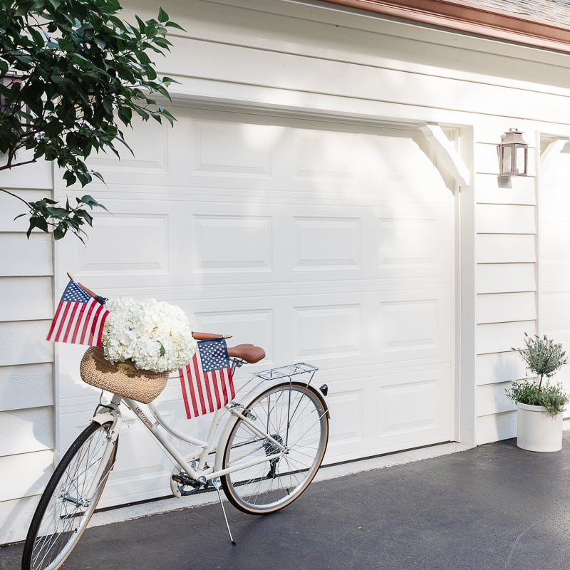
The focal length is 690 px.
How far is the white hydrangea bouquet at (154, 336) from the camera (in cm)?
263.5
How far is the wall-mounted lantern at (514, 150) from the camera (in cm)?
460.5
